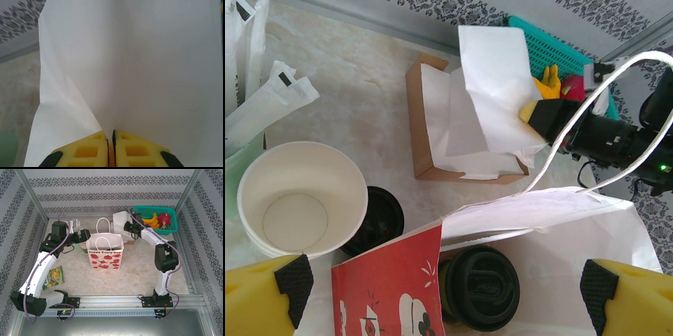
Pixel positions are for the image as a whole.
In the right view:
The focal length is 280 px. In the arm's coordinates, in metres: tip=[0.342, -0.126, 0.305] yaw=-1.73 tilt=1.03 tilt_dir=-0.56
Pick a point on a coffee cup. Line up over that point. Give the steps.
Coffee cup: pixel (480, 287)
Where the gripper would land: (308, 292)
Gap right in the picture ≈ 0.154 m
Gap up in the picture ≈ 0.006 m
Picture right, in the arm's axes = (cos(yaw), sin(yaw)) = (cos(-1.73), sin(-1.73)) = (-0.159, -0.987)
Picture up, in the arm's axes = (-sin(yaw), cos(yaw)) = (0.987, -0.159)
Move = gap right · picture right + gap up · picture up = 0.154 · (-0.159, -0.987) + 0.006 · (0.987, -0.159) = (-0.019, -0.153) m
Goal = tip + move = (0.342, -0.126) + (-0.019, -0.153) = (0.323, -0.279) m
Length of the move = √((-0.019)² + (-0.153)²) = 0.154 m
Already lined up (within 0.02 m)? 0.154 ≥ 0.02, so no
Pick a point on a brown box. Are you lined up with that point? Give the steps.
Brown box: pixel (421, 119)
Where the gripper would land: (308, 292)
Gap right in the picture ≈ 0.108 m
Gap up in the picture ≈ 0.251 m
Picture right, in the arm's axes = (cos(yaw), sin(yaw)) = (cos(-1.73), sin(-1.73)) = (-0.159, -0.987)
Picture up, in the arm's axes = (-sin(yaw), cos(yaw)) = (0.987, -0.159)
Move = gap right · picture right + gap up · picture up = 0.108 · (-0.159, -0.987) + 0.251 · (0.987, -0.159) = (0.231, -0.147) m
Goal = tip + move = (0.342, -0.126) + (0.231, -0.147) = (0.573, -0.273) m
Length of the move = √(0.231² + (-0.147)²) = 0.274 m
Lined up (within 0.02 m)? 0.274 ≥ 0.02, so no
